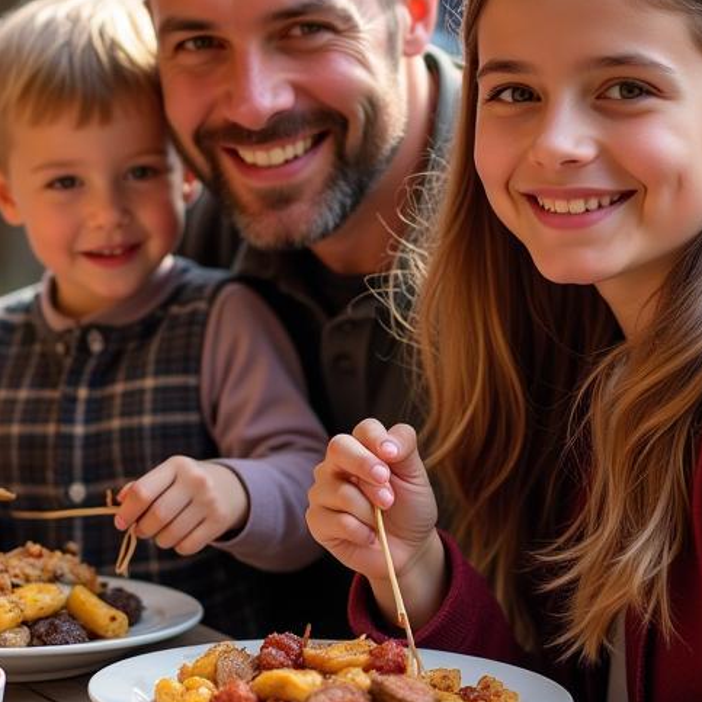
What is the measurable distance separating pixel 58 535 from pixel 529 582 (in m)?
0.88

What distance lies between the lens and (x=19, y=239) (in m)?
12.0

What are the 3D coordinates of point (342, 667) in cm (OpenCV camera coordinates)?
(-1, 34, 217)

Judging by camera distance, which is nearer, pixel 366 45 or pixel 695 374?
pixel 695 374

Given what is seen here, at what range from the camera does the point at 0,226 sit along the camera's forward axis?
40.5 ft

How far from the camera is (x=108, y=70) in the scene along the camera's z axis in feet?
10.5

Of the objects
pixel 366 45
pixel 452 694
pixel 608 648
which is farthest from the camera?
pixel 366 45

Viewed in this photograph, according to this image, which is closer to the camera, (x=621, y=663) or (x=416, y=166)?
(x=621, y=663)

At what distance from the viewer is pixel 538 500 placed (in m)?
2.76

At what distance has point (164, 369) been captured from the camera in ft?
10.6

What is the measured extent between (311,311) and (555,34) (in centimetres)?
113

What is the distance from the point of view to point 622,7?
7.56ft

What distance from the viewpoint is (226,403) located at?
10.3 feet

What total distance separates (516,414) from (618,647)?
15.5 inches

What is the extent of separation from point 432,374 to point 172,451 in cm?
60

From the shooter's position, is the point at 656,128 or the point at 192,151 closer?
the point at 656,128

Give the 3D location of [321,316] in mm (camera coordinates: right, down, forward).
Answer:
(-48, -58, 3327)

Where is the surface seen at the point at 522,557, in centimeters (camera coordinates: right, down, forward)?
(23, 28, 273)

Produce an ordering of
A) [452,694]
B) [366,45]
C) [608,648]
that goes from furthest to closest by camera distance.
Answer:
[366,45], [608,648], [452,694]

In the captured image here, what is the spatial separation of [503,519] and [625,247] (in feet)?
1.83

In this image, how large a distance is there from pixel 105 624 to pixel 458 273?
2.26ft

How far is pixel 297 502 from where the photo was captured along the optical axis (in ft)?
9.47

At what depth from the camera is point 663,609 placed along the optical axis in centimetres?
222
